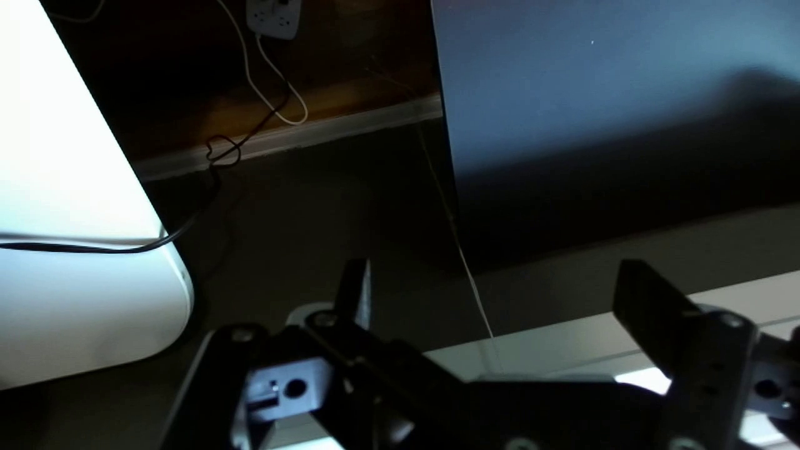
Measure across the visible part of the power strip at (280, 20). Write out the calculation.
Real size: about 10.1 cm
Edges: (247, 20), (299, 20)
Apparent size = 299 - 247 = 52 px
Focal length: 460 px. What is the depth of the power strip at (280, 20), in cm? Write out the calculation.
Depth = focal length * real size / apparent size = 460 * 10.1 / 52 = 89.3 cm
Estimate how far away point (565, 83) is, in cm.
40.3
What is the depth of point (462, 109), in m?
0.403
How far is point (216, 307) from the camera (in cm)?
52.9
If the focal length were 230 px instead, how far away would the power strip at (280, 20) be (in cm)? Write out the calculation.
Depth = focal length * real size / apparent size = 230 * 10.1 / 52 = 44.7 cm
